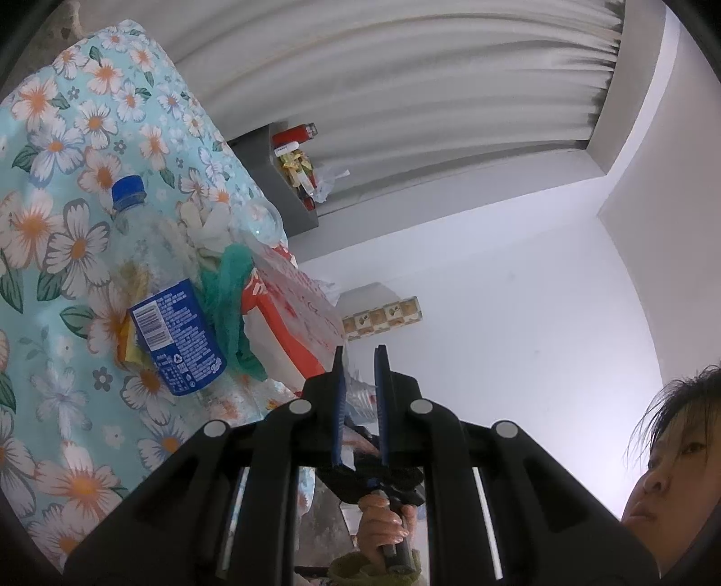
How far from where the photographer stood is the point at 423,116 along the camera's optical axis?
1226mm

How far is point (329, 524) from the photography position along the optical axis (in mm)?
1131

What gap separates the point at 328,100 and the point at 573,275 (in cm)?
203.2

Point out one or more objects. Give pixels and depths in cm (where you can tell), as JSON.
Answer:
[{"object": "grey shelf", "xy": [280, 180], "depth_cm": 104.9}, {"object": "clear cup", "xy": [264, 217]}, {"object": "blue-labelled bottle", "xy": [171, 334], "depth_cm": 16.3}, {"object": "green mesh bag", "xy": [230, 307]}]

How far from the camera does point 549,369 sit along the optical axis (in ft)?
5.015

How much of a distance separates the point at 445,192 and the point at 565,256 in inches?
46.24

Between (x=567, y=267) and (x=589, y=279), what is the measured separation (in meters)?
0.231

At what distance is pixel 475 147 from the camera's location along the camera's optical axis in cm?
145.7

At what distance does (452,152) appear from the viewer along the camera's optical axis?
1.494m

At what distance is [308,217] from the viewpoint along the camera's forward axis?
1.342 meters

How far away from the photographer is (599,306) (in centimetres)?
155.2

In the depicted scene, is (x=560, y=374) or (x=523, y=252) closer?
(x=560, y=374)

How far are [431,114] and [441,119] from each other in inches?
3.04

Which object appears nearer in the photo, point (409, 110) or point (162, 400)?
point (162, 400)

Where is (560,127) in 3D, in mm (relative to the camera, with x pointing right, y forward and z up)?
(1353, 1286, 1089)

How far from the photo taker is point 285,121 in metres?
1.079

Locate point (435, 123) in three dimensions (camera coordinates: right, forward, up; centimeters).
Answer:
(40.1, 128.4, 88.8)

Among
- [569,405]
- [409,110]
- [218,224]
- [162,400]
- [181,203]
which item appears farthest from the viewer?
[569,405]
